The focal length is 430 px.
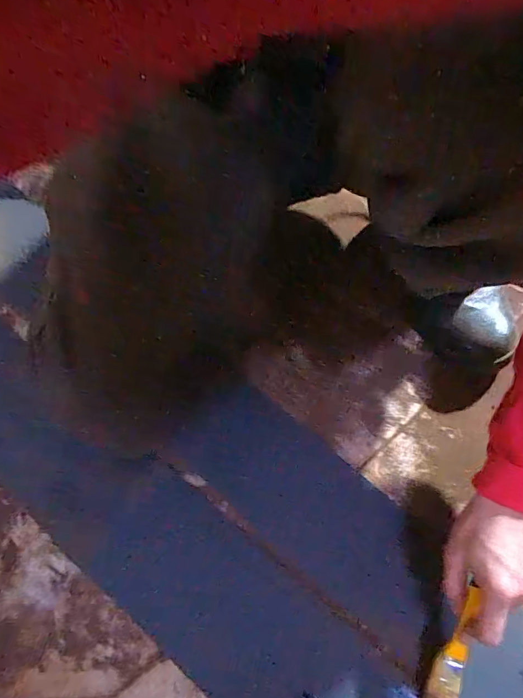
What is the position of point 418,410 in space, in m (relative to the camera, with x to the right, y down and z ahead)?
(0.182, 0.077, 0.467)

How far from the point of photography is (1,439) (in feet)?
1.70

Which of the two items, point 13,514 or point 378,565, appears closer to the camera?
point 378,565

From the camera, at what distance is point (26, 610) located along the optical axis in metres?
0.42

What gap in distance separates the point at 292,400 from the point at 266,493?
0.11 m

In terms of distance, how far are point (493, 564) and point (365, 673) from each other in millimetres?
173

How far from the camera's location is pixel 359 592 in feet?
1.25

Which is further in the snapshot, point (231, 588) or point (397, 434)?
point (397, 434)

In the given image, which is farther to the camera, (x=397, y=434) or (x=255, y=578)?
(x=397, y=434)

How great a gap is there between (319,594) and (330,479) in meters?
0.12

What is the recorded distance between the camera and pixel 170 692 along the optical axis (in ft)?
1.16

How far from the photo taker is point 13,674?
0.39 m

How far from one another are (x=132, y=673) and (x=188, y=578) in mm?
95

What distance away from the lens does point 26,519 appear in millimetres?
466

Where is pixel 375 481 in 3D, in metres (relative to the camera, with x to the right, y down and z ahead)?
(0.125, 0.149, 0.433)

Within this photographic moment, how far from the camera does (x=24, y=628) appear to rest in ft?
1.34

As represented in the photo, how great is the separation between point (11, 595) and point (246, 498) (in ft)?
0.79

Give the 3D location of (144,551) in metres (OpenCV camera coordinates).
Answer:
(-0.117, 0.214, 0.429)

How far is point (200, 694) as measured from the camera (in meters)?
0.35

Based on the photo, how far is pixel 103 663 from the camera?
379 millimetres

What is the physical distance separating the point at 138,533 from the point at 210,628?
0.399ft
